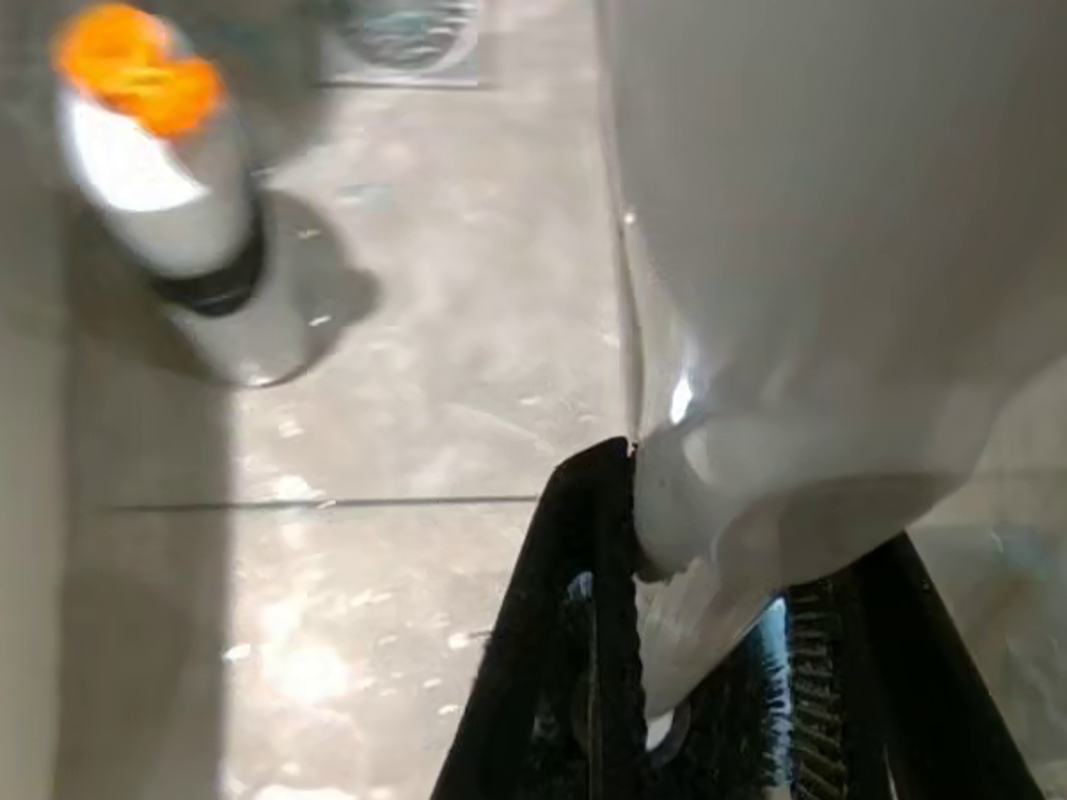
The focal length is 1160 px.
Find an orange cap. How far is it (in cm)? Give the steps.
Pixel: (114, 48)
Edge pixels: (114, 107), (166, 29)
Size in pixels = sqrt((166 - 114)**2 + (107 - 29)**2) = 94 px
Real size ~ 3.1 cm
Distance = focal length * real size / size in pixels = 1160 * 3.1 / 94 = 38.3 cm
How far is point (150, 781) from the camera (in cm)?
59.5
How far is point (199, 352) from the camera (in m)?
0.613
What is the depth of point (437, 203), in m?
0.654
